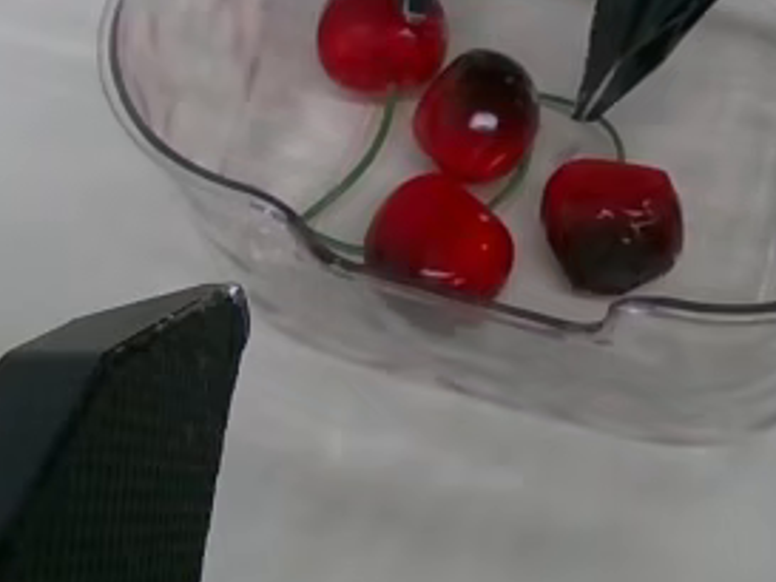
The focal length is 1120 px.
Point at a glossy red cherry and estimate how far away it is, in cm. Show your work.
Position in the image: (476, 112)
Edges: (435, 162), (524, 74)
Size in pixels = sqrt((524 - 435)**2 + (162 - 74)**2) = 125 px
True size ~ 2.8 cm
Depth = focal length * true size / size in pixels = 1120 * 2.8 / 125 = 25.1 cm
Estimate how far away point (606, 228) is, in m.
0.233
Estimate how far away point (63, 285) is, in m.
0.253
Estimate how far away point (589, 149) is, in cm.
27.1
